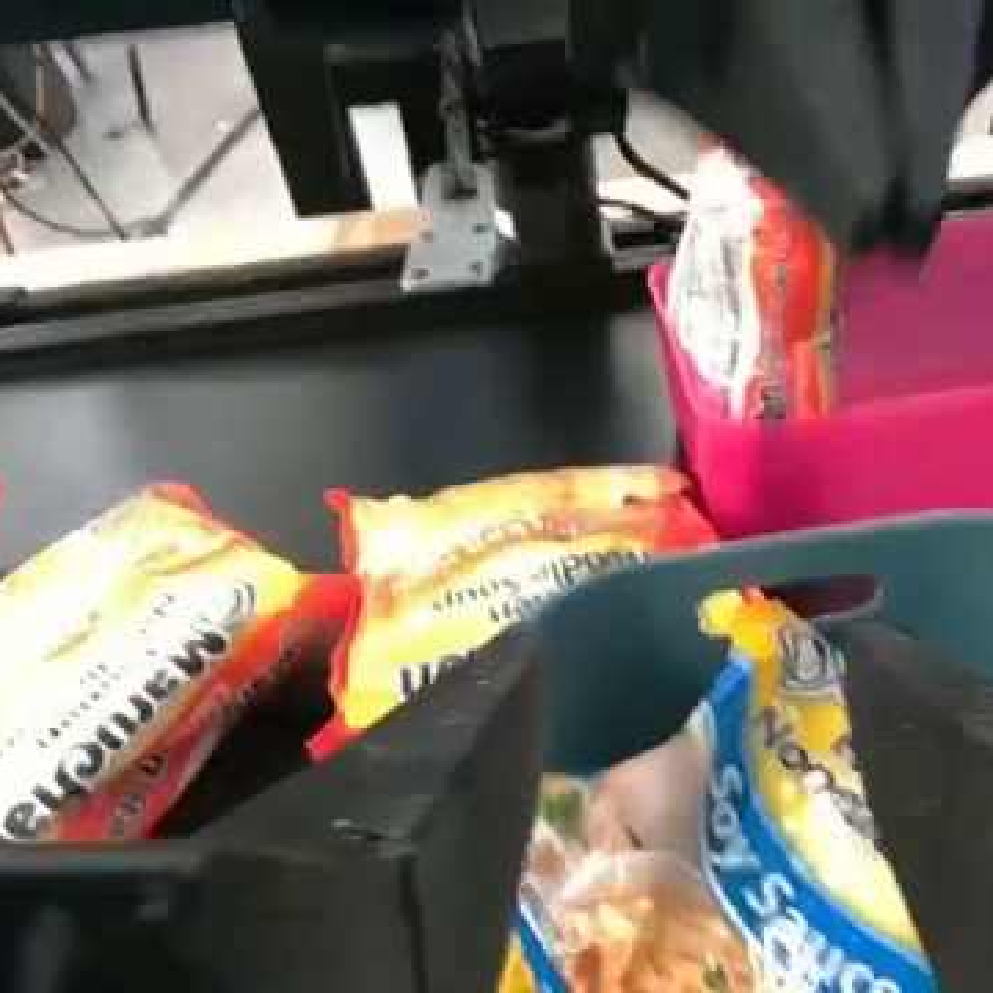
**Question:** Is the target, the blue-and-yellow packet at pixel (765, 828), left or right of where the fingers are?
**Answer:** Right

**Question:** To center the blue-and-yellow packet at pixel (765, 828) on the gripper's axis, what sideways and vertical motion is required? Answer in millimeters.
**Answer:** 19 mm right, 65 mm down

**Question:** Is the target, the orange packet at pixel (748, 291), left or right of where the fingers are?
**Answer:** Right

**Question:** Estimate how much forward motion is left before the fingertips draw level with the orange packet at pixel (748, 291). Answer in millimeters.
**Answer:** Around 186 mm

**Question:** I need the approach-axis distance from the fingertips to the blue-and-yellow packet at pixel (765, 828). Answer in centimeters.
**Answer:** Around 4.8 cm

